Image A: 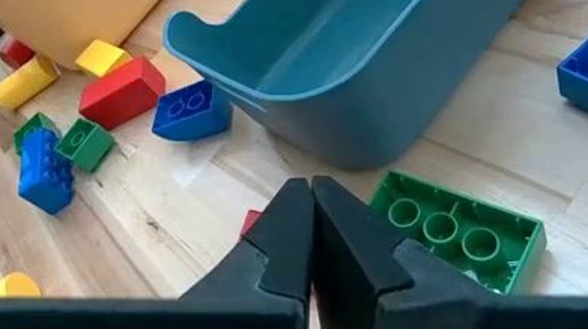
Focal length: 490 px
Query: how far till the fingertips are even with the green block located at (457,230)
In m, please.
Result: The green block located at (457,230) is 0.064m ahead.
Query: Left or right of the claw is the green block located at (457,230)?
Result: I'm going with right.
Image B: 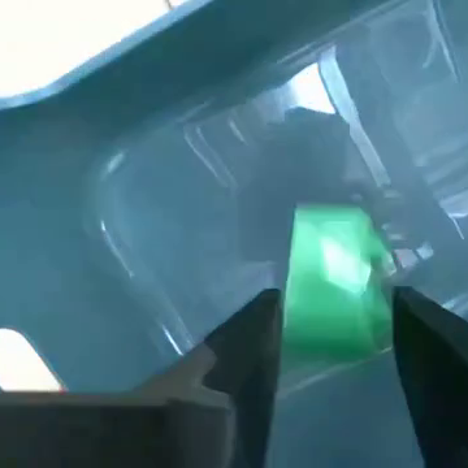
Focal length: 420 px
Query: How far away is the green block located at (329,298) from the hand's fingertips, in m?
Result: 0.007m.
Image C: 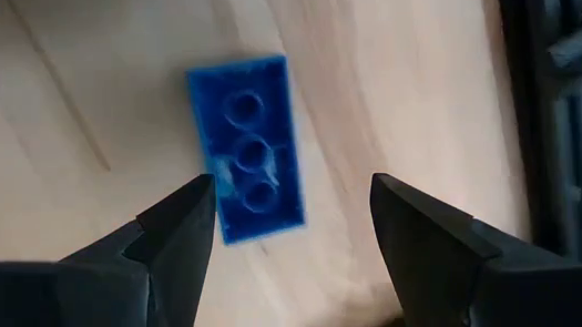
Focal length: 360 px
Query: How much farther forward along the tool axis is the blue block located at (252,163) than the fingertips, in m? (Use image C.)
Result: 0.018m forward.
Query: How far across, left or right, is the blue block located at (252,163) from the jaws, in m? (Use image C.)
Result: 0.012m to the left to line up with the blue block located at (252,163).
